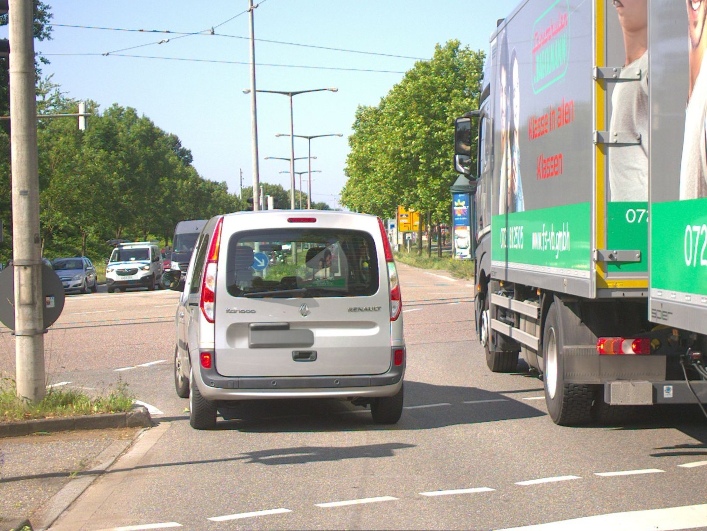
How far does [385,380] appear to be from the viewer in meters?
11.7

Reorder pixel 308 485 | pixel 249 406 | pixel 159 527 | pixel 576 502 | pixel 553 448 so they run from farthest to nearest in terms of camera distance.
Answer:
pixel 249 406
pixel 553 448
pixel 308 485
pixel 576 502
pixel 159 527

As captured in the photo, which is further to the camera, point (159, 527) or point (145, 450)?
point (145, 450)

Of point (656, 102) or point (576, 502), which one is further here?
point (656, 102)

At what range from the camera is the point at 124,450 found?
11.3 meters

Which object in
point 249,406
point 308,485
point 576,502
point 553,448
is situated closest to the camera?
point 576,502

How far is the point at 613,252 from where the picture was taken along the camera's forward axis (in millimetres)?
9811

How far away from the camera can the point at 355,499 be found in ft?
29.8

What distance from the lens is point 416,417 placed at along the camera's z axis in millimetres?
12065

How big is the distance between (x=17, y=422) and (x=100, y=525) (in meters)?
4.00

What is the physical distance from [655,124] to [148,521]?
4.25 m

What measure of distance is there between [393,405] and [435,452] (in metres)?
1.35

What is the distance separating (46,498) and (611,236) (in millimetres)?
3929

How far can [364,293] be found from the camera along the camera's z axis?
1184cm

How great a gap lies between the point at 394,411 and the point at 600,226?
2.91 metres

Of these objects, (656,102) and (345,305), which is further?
(345,305)

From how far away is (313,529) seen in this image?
26.5 ft

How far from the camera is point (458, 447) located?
11563mm

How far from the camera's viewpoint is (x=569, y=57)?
10.1m

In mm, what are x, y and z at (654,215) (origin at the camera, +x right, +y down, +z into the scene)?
(2001, -329, 10059)

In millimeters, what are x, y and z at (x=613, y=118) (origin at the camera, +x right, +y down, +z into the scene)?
(1687, -942, 9800)

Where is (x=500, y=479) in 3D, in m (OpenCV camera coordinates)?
(0.95, 1.38, 9.80)

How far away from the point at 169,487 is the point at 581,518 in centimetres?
269
